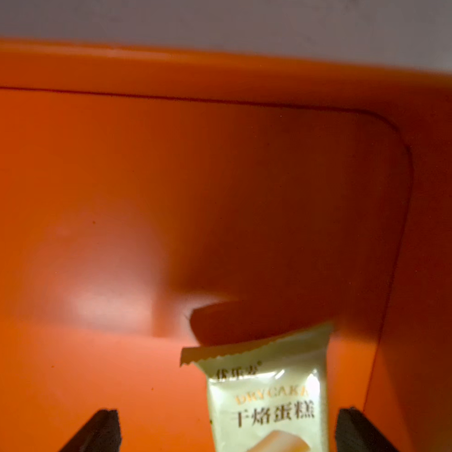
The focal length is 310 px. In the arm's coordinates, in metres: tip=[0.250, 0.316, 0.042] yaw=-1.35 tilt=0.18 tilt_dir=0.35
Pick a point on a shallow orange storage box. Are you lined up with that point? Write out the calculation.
Shallow orange storage box: pixel (33, 196)
Spot straight below the gripper: (227, 386)
Offset right in the image ≈ -0.068 m
Offset up in the image ≈ 0.061 m
Image right, in the arm's axes = (cos(yaw), sin(yaw)) = (cos(-1.35), sin(-1.35)) = (0.219, -0.976)
Image up, in the arm's axes = (-sin(yaw), cos(yaw)) = (0.976, 0.219)
Move = offset right × image right + offset up × image up = -0.068 × (0.219, -0.976) + 0.061 × (0.976, 0.219) = (0.045, 0.080) m
New position = tip + move = (0.250, 0.316) + (0.045, 0.080) = (0.295, 0.396) m
Length of the move = √(0.045² + 0.080²) = 0.092 m
Lined up (within 0.02 m)? 0.092 ≥ 0.02, so no
